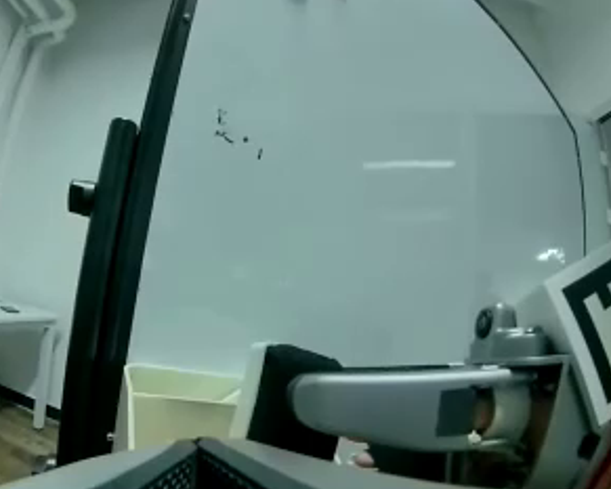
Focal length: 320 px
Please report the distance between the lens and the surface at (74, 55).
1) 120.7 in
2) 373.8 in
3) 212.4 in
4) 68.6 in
4)
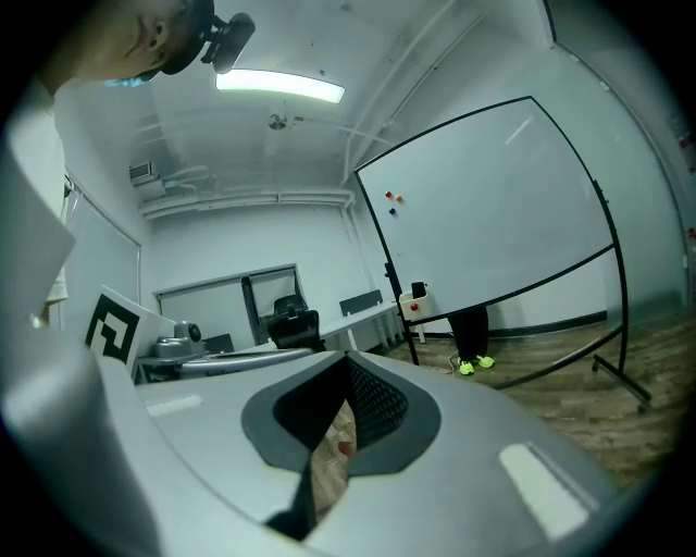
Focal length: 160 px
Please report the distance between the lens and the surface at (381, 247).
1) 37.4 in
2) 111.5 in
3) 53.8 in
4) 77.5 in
2)
